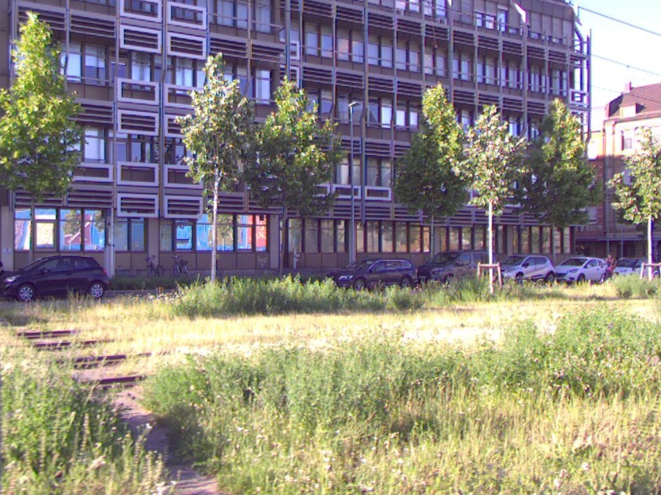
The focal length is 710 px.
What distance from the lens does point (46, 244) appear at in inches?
1306

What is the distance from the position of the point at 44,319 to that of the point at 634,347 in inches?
351

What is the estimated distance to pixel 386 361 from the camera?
666cm

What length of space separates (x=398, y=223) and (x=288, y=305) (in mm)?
36126

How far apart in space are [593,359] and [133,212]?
3127cm

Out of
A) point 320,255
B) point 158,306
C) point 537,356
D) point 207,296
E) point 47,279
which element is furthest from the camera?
point 320,255

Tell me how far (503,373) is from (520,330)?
1650mm

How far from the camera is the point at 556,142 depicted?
4481 centimetres

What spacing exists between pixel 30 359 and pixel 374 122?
142ft

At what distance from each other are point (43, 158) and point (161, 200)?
31.0 ft

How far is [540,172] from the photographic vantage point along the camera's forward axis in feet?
146

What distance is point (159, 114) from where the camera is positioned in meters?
35.5

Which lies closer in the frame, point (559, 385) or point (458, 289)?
point (559, 385)

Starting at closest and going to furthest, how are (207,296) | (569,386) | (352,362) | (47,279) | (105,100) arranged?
1. (352,362)
2. (569,386)
3. (207,296)
4. (47,279)
5. (105,100)

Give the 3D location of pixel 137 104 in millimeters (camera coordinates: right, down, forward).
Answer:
(-10015, -7119, 35924)

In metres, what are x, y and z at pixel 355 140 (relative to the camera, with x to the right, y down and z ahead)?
(1.47, -6.58, 46.59)

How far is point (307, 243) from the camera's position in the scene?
46.0 metres

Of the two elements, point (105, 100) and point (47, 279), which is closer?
point (47, 279)

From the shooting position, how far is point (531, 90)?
58.5 m

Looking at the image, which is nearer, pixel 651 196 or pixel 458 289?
pixel 458 289

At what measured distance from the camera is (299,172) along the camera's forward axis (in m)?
32.7

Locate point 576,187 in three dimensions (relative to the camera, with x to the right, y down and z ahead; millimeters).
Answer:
(14032, -3363, 44221)

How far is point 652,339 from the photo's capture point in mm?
9134
